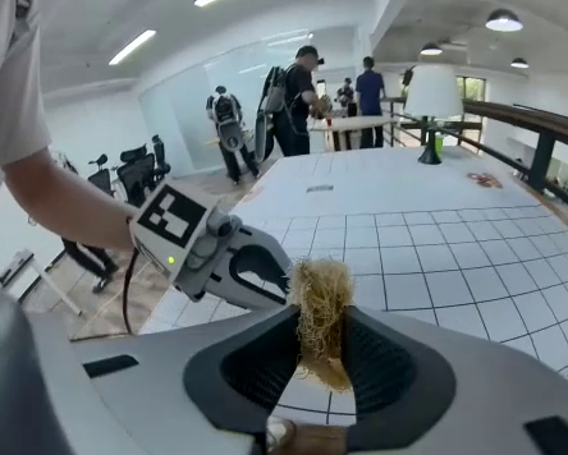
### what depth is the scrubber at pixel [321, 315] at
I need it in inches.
4.3 in

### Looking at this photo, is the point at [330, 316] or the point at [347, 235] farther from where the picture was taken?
the point at [347, 235]

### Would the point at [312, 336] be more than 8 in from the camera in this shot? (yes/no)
no

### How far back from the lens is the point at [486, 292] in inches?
7.6 in

